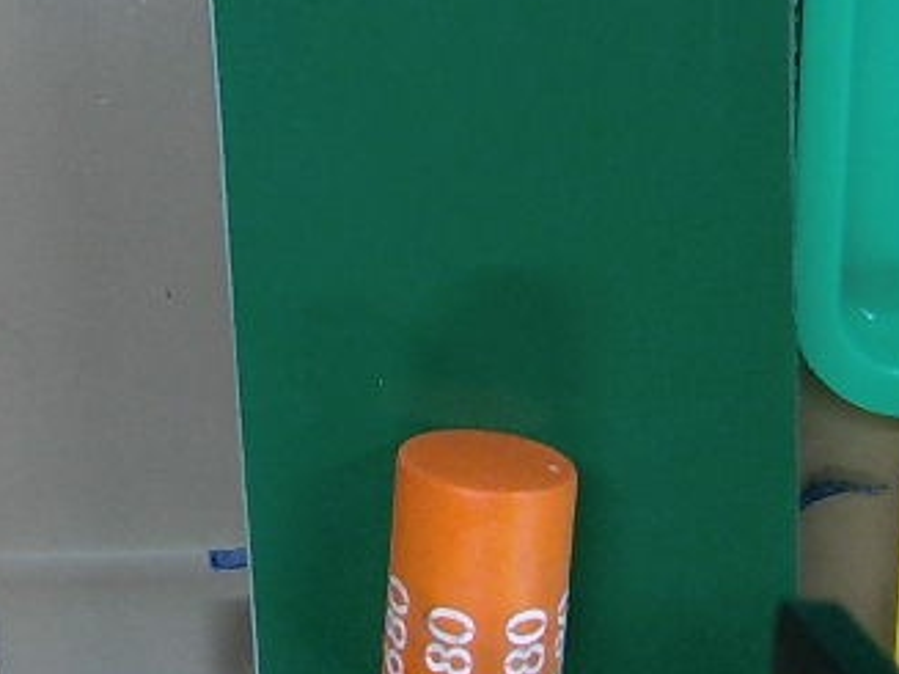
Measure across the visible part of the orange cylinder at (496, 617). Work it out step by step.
Actual span ≈ 4.4 cm
Edge pixels: (388, 609), (563, 623)
Span in pixels = √((563 − 388)² + (623 − 609)²) = 176 px
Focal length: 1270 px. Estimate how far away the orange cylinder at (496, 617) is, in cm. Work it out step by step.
Depth = focal length × actual span / span in pixels = 1270 × 4.4 / 176 = 31.8 cm
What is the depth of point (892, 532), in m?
0.411
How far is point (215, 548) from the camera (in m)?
0.424
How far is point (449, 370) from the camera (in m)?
0.339
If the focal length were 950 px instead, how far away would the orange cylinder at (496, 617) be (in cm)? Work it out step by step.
Depth = focal length × actual span / span in pixels = 950 × 4.4 / 176 = 23.8 cm
